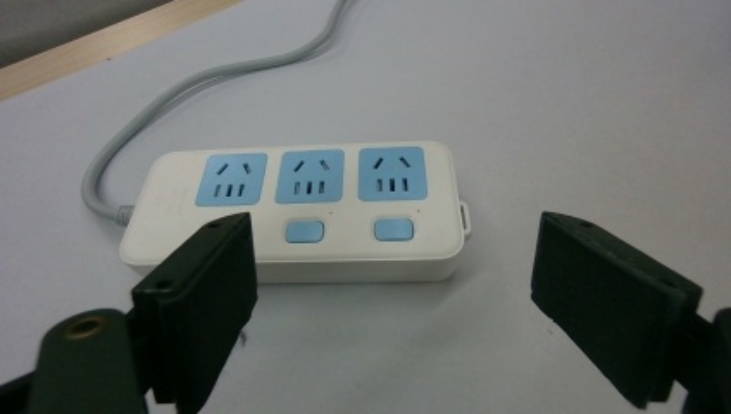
Input: At what distance from the camera does the point at (x=587, y=321) appear? Tell me briefly.
Output: 8.2 cm from the camera.
Input: So how far away from us is the strip at (x=293, y=211) in this picture? Tell me briefly.
Output: Somewhere near 18.3 cm.
Input: How far apart are the point at (x=447, y=114) and the strip at (x=293, y=211) in real space, point to point? Tell me briefly.
Output: Roughly 13.3 cm.
